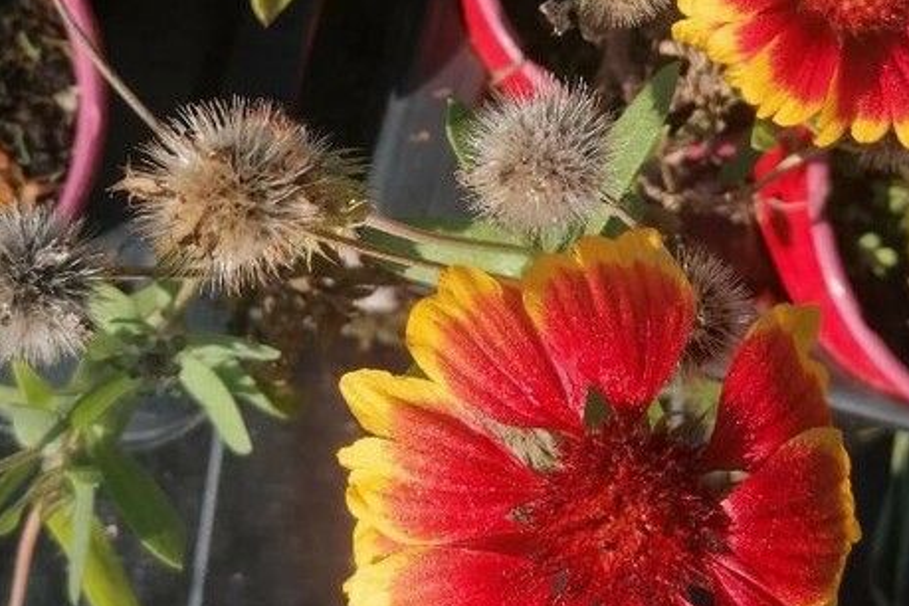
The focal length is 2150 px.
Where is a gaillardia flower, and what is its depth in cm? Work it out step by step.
Pixel: (595, 507)
Endpoints: (345, 393), (832, 603)
Apparent size = √((832 - 345)² + (603 - 393)²) = 530 px
Actual size ≈ 7.6 cm
Distance from the camera = focal length × actual size / apparent size = 2150 × 7.6 / 530 = 30.8 cm
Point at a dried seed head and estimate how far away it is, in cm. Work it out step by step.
Pixel: (240, 193)
Endpoints: (119, 189), (361, 193)
Apparent size = √((361 - 119)² + (193 - 189)²) = 242 px
Actual size ≈ 3.5 cm
Distance from the camera = focal length × actual size / apparent size = 2150 × 3.5 / 242 = 31.1 cm
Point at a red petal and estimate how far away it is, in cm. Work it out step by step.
Pixel: (795, 523)
Endpoints: (777, 599), (814, 430)
Apparent size = √((814 - 777)² + (599 - 430)²) = 173 px
Actual size ≈ 2.5 cm
Distance from the camera = focal length × actual size / apparent size = 2150 × 2.5 / 173 = 31.1 cm
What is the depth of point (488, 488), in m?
0.31
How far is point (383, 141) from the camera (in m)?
0.47
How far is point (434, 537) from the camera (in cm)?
30.4
